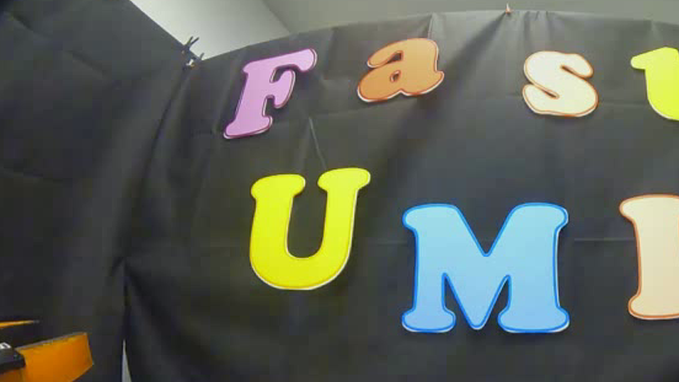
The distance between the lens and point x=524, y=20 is 37.3 in.
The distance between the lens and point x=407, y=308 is 30.9 in.
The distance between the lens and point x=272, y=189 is 39.8 in.
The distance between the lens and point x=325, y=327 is 33.5 in.
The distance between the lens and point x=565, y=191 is 28.3 in.
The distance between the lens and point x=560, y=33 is 34.7 in.
